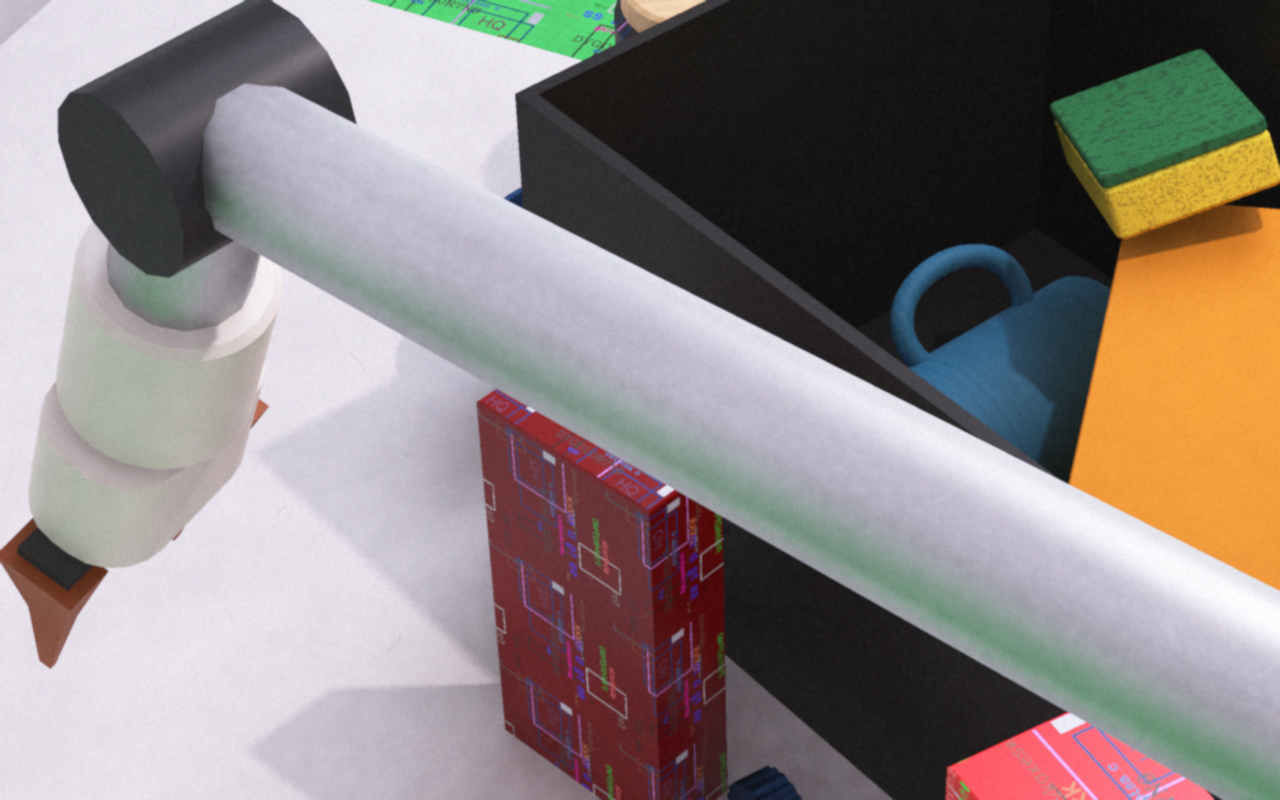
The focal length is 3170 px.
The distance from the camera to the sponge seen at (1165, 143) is 1.25 m.
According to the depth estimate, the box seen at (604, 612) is 1.19 m from the camera.
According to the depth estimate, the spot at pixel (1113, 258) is 1.49 m from the camera.
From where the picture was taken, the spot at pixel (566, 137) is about 1.24 m away.
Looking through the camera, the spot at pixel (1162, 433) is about 1.18 m away.
